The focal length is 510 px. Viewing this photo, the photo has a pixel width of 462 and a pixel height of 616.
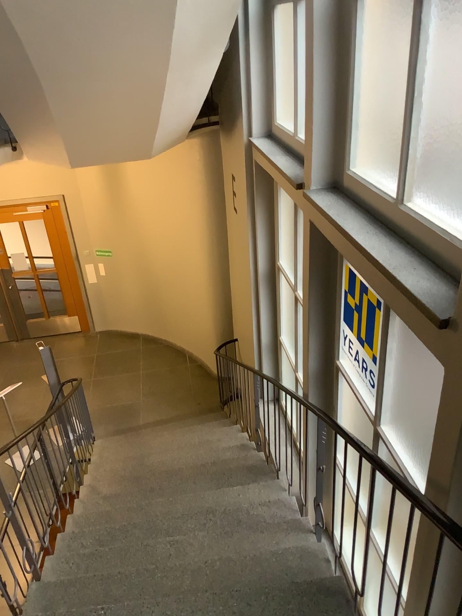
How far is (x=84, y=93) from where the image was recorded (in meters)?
3.23

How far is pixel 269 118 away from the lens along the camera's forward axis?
4254 mm

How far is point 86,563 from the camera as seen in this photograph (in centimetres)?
297

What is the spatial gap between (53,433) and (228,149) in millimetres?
3025

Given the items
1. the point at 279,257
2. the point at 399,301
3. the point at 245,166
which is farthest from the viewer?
the point at 245,166

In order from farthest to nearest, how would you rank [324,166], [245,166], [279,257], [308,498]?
[245,166] → [279,257] → [308,498] → [324,166]

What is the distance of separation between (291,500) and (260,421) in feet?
3.55

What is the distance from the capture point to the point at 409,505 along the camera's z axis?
155 cm

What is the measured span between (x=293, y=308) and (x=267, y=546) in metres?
1.45

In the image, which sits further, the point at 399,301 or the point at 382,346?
the point at 382,346

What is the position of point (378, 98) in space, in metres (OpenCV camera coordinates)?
(0.71, -0.97, 2.44)

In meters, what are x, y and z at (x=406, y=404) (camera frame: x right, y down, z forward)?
(0.78, 0.45, 2.25)

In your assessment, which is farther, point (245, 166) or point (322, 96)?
point (245, 166)

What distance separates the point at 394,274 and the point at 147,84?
2.15m

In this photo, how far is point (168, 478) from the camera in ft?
13.9

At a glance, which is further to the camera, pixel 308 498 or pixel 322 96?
pixel 308 498

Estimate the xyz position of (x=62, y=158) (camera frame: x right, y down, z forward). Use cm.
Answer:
(-147, -125, 448)

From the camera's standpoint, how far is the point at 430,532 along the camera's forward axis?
57.9 inches

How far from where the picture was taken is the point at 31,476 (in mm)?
3160

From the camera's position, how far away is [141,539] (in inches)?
126

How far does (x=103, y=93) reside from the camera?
326 cm

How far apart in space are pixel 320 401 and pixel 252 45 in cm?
279

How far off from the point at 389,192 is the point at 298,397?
1722 millimetres
